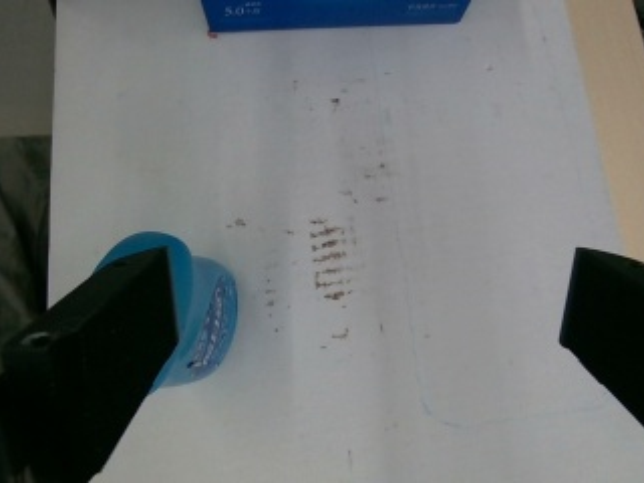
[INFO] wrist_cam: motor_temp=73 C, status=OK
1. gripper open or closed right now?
Open, jaws wide apart.
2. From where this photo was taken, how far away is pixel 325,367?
14.4 inches
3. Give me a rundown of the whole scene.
A wrist or gripper camera looks down at a white surface with brown scuff marks in the middle and a faint blue line on the right. A translucent blue plastic container lies by the left black gripper finger, and part of a dark blue box with white print shows at the top edge. A strip of light wood-coloured material runs along the upper right.
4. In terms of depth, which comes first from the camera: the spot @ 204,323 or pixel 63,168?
the spot @ 204,323
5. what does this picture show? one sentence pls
Two black gripper fingers over a scuffed white surface, with a blue plastic container on the left and a blue box at the top.
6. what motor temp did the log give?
73 C
